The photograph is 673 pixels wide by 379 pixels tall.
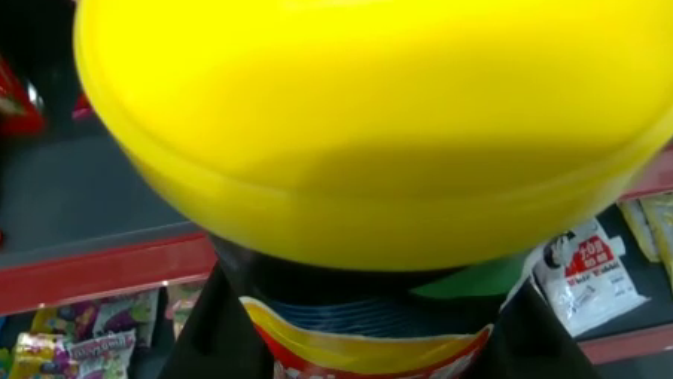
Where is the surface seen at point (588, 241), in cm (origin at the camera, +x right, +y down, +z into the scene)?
(38.8, 8.2, 75.4)

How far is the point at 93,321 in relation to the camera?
77.0cm

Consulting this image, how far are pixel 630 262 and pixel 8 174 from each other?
844mm

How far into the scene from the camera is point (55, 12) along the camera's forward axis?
1.702 ft

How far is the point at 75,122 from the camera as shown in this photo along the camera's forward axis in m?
0.48

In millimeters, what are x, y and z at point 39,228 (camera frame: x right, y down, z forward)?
(-243, 32, 387)

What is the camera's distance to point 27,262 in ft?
1.20

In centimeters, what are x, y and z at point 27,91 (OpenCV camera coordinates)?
(-31.2, -9.9, 48.7)

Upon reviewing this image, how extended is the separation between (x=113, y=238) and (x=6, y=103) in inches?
8.66

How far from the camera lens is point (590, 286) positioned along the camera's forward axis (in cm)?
72.3

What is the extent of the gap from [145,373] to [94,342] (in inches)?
3.63

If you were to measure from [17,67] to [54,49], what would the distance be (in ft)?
0.20

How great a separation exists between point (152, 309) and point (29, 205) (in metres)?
0.41

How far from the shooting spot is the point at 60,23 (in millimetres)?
525

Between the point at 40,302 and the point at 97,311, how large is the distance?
1.462 feet

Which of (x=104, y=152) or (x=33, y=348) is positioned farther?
(x=33, y=348)

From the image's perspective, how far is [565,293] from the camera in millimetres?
719

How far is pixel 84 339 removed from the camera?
2.419 feet

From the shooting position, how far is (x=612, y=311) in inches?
28.06
